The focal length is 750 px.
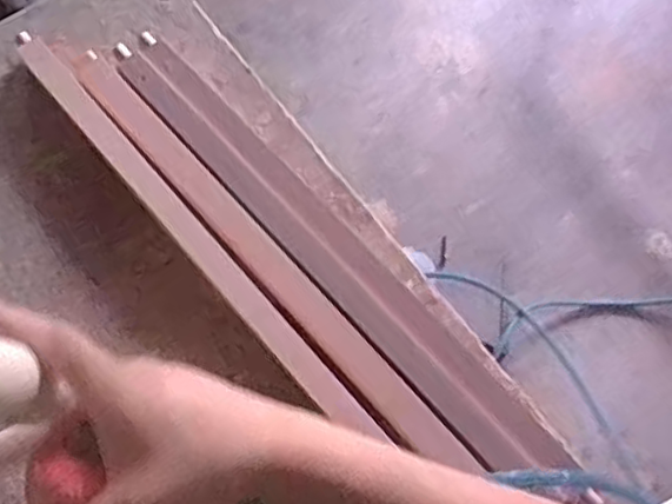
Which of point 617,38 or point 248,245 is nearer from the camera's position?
point 248,245

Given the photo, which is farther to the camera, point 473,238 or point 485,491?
point 473,238

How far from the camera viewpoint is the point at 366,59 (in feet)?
5.302

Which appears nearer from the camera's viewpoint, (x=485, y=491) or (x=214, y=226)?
(x=485, y=491)

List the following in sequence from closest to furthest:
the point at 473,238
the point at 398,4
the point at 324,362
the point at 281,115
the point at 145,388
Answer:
the point at 145,388, the point at 324,362, the point at 281,115, the point at 473,238, the point at 398,4

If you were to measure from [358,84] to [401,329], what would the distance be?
1000mm

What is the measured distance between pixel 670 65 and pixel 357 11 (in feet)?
2.366

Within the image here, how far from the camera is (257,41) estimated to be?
1.736 meters

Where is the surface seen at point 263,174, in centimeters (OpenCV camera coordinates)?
(-7.5, -7.9, 77.9)

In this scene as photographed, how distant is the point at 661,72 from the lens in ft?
5.486

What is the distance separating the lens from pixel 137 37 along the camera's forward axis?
2.723 ft

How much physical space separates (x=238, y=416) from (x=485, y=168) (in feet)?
4.261

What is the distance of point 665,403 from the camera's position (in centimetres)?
148.4

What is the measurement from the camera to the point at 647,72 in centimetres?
167.5

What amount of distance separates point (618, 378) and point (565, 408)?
0.165 m

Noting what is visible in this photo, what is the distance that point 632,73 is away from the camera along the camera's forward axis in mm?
1671

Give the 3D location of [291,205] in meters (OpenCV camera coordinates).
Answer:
(-0.045, -0.047, 0.766)

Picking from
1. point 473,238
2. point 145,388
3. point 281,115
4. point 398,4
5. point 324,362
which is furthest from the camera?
point 398,4

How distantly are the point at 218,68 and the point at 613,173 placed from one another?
1059 millimetres

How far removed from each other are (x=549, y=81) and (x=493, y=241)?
394mm

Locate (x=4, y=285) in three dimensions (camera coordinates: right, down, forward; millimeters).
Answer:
(-335, 34, 769)

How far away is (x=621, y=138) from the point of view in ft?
5.375

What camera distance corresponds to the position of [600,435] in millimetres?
1330
